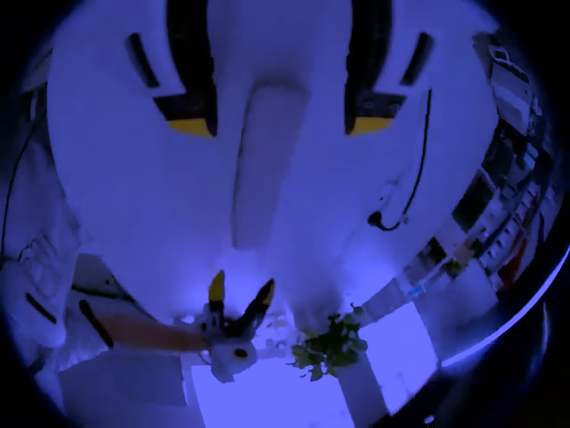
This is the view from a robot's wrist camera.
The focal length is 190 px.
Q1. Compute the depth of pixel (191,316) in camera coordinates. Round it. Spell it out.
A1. Fifty-four centimetres

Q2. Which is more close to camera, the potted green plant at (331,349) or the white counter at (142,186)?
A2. The white counter

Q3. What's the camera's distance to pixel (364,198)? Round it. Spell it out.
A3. Thirty-three centimetres

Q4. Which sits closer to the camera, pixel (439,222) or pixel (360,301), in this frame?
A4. Pixel (439,222)

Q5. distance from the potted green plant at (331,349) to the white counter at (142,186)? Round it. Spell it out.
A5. Ninety centimetres

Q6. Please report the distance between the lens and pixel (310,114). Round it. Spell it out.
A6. Twenty centimetres

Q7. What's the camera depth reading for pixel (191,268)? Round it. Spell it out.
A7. Thirty-four centimetres

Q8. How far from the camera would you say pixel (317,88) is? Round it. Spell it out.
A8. Eighteen centimetres

